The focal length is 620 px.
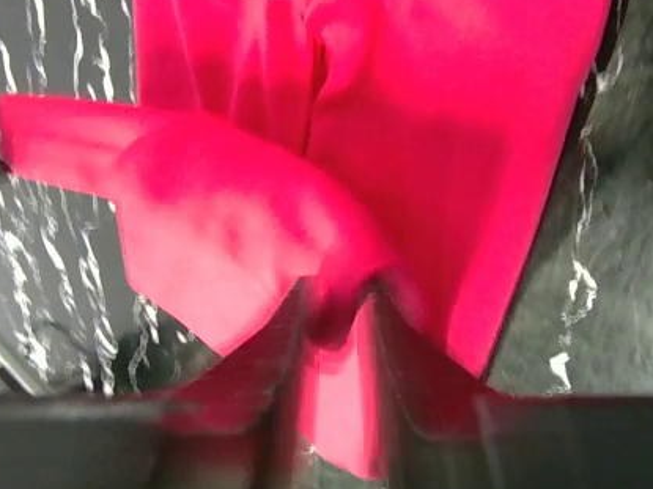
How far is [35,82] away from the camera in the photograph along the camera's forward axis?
39.2 cm

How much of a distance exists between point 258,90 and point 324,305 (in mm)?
122

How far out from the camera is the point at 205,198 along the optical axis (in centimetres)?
18.4

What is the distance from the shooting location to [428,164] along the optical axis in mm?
200

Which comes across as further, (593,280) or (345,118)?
(345,118)

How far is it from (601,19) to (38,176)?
207 mm

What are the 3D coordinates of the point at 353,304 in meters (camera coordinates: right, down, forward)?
(0.006, 0.014, 0.143)

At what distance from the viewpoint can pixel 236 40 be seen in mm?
238

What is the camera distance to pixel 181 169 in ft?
0.632

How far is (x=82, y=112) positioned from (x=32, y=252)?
31.8 centimetres

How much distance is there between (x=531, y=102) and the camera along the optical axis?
0.559 feet

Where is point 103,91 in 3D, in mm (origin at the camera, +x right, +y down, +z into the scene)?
(-123, -84, 338)

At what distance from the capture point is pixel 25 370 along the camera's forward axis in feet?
2.078

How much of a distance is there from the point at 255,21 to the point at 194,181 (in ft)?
0.246

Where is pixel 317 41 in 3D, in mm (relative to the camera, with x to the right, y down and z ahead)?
(-3, -71, 211)

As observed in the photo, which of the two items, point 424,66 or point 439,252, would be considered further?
point 439,252

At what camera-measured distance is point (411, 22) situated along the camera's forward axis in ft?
0.607

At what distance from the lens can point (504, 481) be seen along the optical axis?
33 millimetres

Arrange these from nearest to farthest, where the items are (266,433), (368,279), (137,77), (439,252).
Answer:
(266,433) < (368,279) < (439,252) < (137,77)

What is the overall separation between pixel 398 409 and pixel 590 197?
125 mm

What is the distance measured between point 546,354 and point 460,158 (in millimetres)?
72

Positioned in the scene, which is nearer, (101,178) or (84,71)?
(101,178)

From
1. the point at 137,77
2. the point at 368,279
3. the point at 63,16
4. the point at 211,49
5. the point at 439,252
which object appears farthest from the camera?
the point at 63,16
